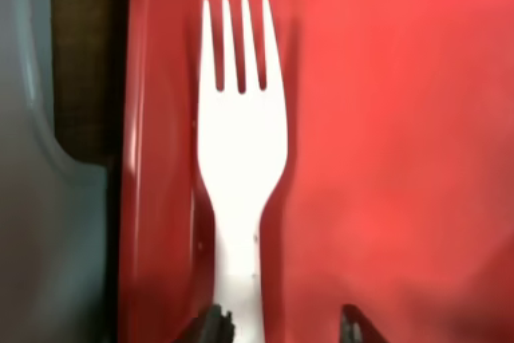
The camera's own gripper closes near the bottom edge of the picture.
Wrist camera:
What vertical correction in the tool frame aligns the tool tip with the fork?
Up by 33 millimetres
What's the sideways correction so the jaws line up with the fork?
Left by 11 millimetres
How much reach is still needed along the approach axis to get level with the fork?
44 millimetres
